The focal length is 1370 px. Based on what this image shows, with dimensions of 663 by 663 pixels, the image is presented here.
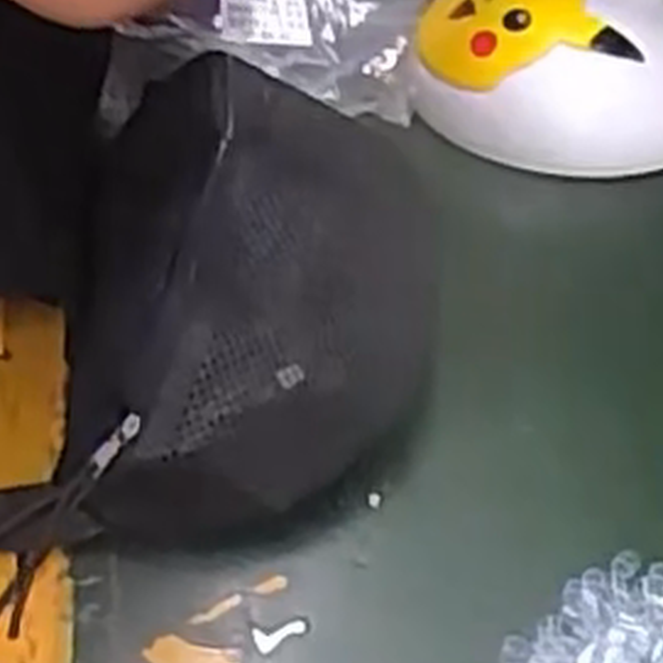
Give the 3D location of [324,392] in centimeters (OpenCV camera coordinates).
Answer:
(-0.3, 2.3, 53.3)

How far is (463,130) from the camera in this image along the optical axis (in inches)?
27.85

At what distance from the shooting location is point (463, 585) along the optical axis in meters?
0.522

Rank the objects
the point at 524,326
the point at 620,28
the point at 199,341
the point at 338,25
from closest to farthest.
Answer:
1. the point at 199,341
2. the point at 524,326
3. the point at 620,28
4. the point at 338,25

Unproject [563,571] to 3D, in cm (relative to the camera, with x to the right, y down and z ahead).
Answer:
(8.8, 9.1, 52.7)

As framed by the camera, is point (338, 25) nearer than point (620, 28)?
No

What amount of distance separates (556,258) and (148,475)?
0.890ft

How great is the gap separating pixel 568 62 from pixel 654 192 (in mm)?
82

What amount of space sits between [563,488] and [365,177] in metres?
0.164

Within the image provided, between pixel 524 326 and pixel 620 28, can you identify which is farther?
pixel 620 28

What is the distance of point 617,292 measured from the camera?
0.649m

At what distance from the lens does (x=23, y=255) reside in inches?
22.76

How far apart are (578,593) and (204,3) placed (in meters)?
0.397

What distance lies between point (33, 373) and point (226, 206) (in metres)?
0.111

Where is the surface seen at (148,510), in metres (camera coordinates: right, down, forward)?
(-0.067, 0.065, 0.503)

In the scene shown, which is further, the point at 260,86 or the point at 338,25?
the point at 338,25

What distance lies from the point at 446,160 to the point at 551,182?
0.182 ft

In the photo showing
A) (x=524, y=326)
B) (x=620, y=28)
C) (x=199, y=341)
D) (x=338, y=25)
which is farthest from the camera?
(x=338, y=25)

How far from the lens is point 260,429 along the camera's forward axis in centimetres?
51.1

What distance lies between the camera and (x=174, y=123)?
613 mm

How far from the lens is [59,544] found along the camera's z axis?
0.507 metres

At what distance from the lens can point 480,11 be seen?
711mm

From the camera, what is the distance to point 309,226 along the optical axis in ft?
1.858
